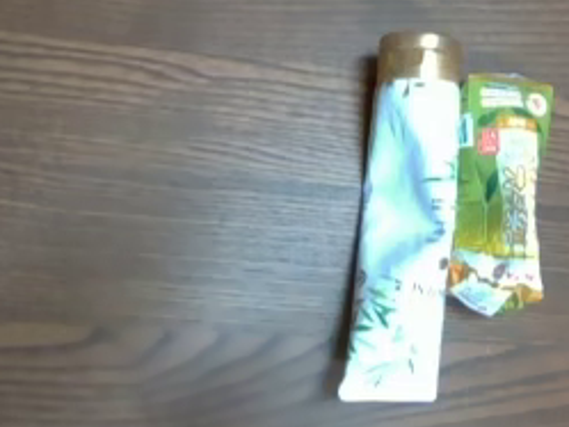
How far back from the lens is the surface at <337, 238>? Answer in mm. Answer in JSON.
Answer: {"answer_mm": 448}
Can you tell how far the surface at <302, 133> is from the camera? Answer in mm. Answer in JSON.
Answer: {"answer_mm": 452}
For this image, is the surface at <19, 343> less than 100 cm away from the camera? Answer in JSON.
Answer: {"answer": true}
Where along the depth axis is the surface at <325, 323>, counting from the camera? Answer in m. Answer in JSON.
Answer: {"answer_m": 0.442}
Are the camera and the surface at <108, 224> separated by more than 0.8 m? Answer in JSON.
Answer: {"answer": false}
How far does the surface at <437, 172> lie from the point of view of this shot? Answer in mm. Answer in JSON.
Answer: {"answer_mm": 408}
